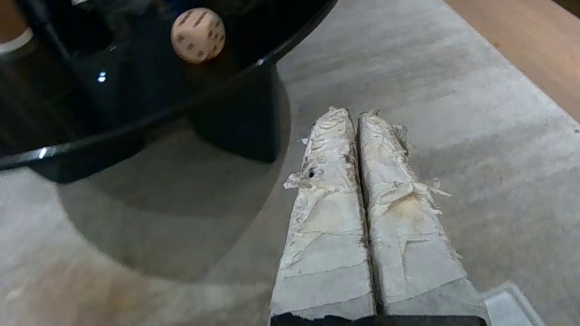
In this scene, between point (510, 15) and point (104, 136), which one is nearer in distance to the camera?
point (104, 136)

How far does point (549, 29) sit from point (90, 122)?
1.25m

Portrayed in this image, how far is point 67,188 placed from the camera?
1012 millimetres

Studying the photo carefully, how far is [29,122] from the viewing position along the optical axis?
0.50 metres

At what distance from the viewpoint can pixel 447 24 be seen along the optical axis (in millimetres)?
1209

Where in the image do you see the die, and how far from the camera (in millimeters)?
(198, 35), 495 millimeters

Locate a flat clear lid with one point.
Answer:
(511, 321)

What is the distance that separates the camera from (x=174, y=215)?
0.91 meters

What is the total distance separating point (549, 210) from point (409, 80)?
0.48m

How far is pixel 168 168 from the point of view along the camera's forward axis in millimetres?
1002

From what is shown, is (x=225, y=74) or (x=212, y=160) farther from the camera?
(x=212, y=160)

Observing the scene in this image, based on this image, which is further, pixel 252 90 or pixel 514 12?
pixel 514 12

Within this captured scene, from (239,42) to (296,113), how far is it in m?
0.52

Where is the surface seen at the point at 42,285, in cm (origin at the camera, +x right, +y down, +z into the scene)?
(-49.8, 24.6, 85.6)

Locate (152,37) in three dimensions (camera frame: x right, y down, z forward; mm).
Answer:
(-197, -181, 585)

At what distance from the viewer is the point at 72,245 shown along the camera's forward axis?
2.973 ft

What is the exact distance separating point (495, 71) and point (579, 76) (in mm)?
212

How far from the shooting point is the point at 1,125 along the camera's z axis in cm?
50.4

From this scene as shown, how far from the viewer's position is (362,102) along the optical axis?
1.04m
